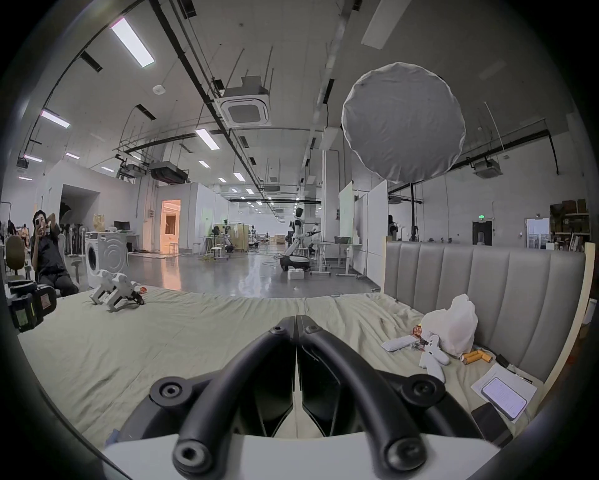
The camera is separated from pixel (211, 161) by 6579mm.
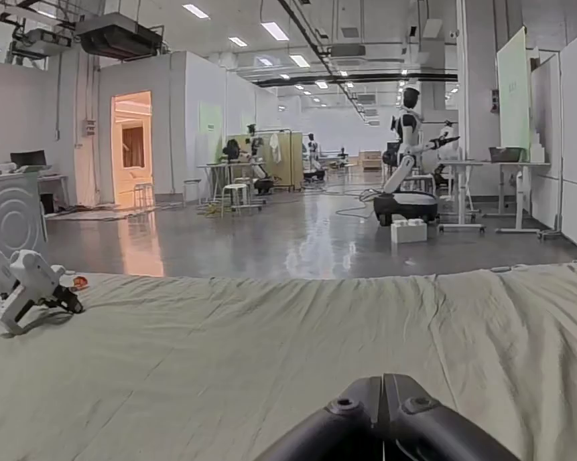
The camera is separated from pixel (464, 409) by 430mm.
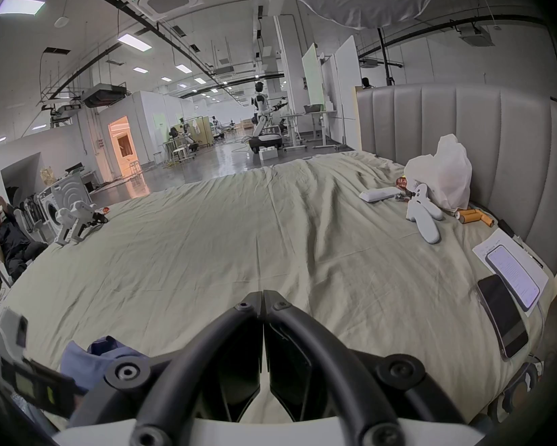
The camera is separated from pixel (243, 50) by 5078mm.
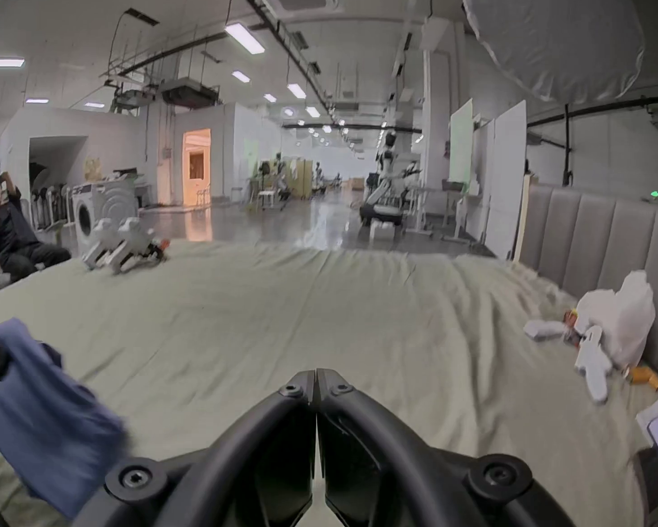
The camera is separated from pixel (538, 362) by 361mm.
